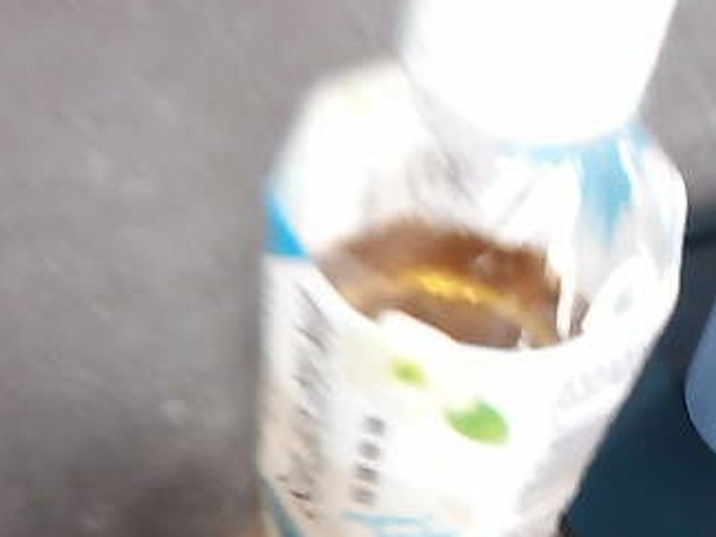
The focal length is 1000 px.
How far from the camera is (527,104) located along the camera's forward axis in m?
0.124

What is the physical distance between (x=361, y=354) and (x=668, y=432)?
0.211 m

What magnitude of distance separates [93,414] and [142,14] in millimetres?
192

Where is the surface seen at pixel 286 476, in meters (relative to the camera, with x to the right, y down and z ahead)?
(-0.014, 0.039, 0.188)

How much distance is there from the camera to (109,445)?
311mm

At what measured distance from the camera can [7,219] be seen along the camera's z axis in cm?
36.4

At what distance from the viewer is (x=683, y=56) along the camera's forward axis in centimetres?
45.7

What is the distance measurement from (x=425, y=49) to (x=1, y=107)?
307 mm

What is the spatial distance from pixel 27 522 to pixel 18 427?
3.2 centimetres

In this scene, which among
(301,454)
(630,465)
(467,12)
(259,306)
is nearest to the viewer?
(467,12)

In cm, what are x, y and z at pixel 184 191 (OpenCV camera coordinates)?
(-6.2, -2.8, 37.9)

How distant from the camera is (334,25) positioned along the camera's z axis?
0.445 m

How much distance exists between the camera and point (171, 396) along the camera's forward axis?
324mm

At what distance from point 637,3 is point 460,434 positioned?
0.213 feet

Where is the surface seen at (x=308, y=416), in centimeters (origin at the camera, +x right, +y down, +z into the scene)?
(-0.8, 2.5, 16.6)

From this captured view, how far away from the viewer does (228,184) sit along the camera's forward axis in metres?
0.383

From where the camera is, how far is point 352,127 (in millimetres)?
147

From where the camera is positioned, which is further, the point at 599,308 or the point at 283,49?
the point at 283,49

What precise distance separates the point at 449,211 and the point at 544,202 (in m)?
0.013

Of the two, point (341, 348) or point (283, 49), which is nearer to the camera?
point (341, 348)

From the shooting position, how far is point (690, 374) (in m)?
0.329

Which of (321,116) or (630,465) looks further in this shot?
(630,465)

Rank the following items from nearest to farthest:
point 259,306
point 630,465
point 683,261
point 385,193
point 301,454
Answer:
point 385,193 → point 301,454 → point 630,465 → point 259,306 → point 683,261
